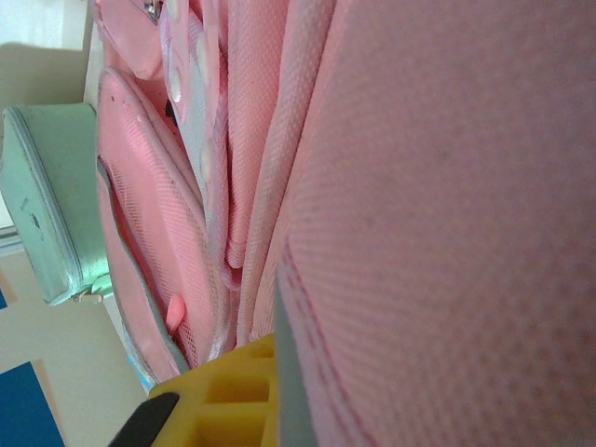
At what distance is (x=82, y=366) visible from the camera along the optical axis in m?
0.653

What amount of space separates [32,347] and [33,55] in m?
0.484

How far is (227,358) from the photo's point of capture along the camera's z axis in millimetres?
77

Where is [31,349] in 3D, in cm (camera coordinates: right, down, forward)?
(-46.0, 21.9, 62.9)

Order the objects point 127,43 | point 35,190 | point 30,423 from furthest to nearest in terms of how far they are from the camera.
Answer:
point 30,423
point 35,190
point 127,43

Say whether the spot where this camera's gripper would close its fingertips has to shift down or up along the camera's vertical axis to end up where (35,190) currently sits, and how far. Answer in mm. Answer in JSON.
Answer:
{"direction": "up", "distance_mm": 71}

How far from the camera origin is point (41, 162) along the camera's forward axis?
0.404m

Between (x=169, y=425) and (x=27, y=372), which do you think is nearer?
(x=169, y=425)

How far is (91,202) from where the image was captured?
420 mm

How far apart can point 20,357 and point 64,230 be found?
1.236 feet

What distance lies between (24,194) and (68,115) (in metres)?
0.122

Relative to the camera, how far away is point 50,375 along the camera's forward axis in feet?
2.049

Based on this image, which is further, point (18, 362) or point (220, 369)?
point (18, 362)

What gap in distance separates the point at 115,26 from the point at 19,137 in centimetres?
27.5

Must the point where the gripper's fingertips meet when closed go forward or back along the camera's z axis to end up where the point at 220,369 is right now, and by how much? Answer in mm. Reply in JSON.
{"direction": "back", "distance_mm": 21}

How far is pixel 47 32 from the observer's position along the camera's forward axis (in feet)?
1.358

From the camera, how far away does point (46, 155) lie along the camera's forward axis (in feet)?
1.345

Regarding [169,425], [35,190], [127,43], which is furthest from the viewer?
[35,190]

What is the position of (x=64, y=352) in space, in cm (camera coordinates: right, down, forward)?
(-41.5, 23.1, 65.0)

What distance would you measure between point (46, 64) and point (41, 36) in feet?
0.130

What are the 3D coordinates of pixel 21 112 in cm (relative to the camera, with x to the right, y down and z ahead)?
(-31.4, -12.7, 41.4)

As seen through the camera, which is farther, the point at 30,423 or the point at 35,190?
the point at 30,423

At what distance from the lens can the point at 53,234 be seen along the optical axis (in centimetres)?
39.7

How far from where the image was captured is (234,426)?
0.059 meters

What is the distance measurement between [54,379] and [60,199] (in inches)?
15.74

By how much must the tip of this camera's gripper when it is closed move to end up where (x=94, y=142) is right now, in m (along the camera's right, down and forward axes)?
(-0.247, -0.133, 0.349)

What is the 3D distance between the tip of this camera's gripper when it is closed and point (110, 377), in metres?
0.711
